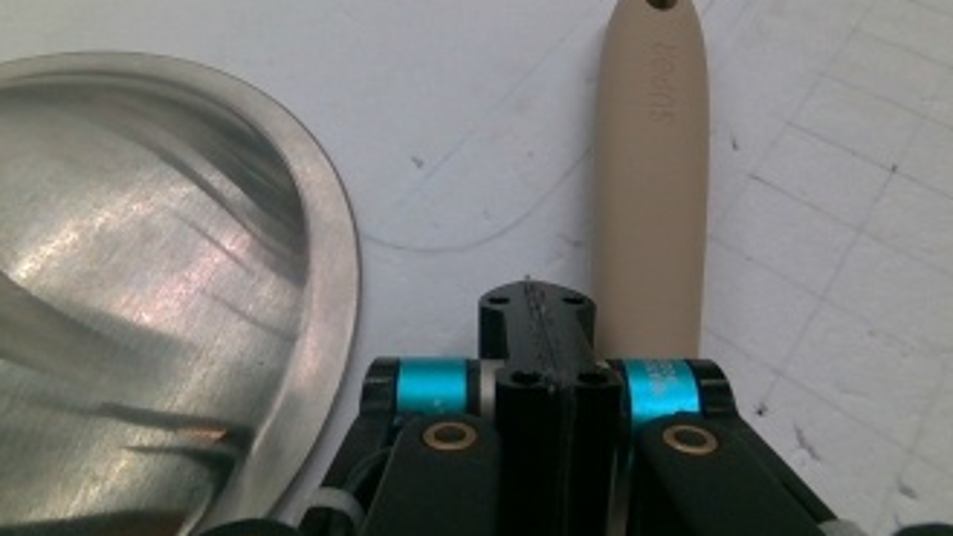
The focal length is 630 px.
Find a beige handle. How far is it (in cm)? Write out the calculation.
Location: (650, 157)
Edges: (595, 164), (705, 167)
Span in pixels = sqrt((705 - 595)**2 + (167 - 164)**2) = 110 px
Actual span ~ 2.2 cm
Distance from the camera = focal length * actual span / span in pixels = 630 * 2.2 / 110 = 12.6 cm
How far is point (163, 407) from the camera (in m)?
0.111
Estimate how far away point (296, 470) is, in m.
0.108
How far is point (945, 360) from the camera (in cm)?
11.5
